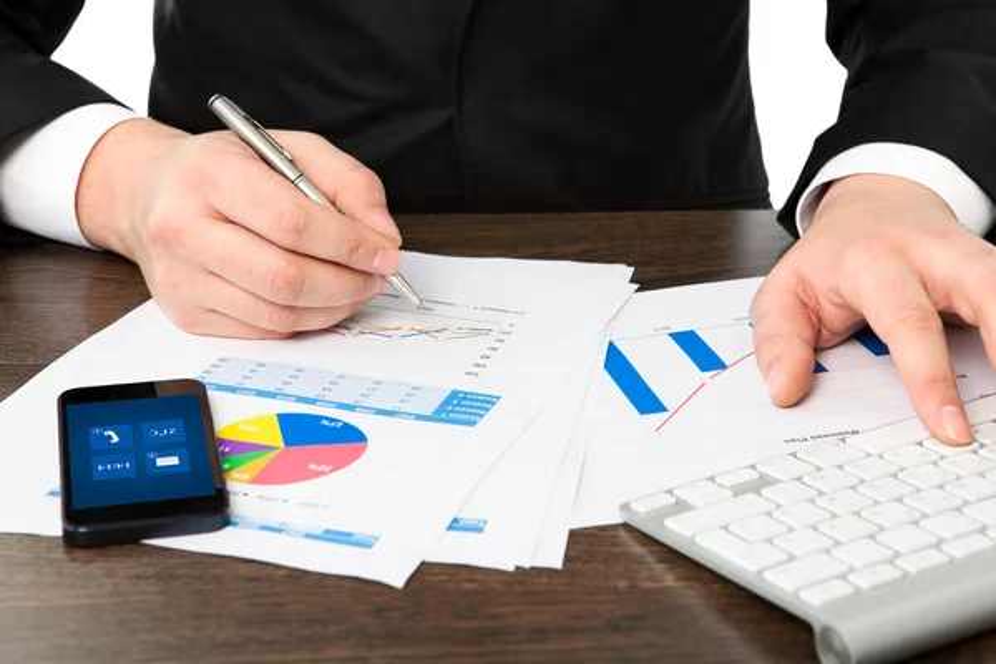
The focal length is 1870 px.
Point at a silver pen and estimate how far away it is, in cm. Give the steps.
Location: (286, 166)
Endpoints: (214, 95), (424, 306)
Size in the image = √((424 − 214)² + (306 − 95)²) = 298 px
Actual size ≈ 13.7 cm
Depth = focal length × actual size / size in the image = 1870 × 13.7 / 298 = 86.0 cm
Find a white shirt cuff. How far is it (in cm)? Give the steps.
Location: (907, 168)
Endpoints: (817, 173), (985, 193)
Size in the image = √((985 − 817)² + (193 − 173)²) = 169 px
Actual size ≈ 8.3 cm
Depth = focal length × actual size / size in the image = 1870 × 8.3 / 169 = 91.8 cm
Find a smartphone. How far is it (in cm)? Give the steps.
Location: (138, 463)
Endpoints: (60, 462), (219, 463)
Size in the image = √((219 − 60)² + (463 − 462)²) = 159 px
Actual size ≈ 6.0 cm
Depth = focal length × actual size / size in the image = 1870 × 6.0 / 159 = 70.6 cm
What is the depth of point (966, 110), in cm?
94.6
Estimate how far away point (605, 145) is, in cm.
115.9
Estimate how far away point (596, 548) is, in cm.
67.8
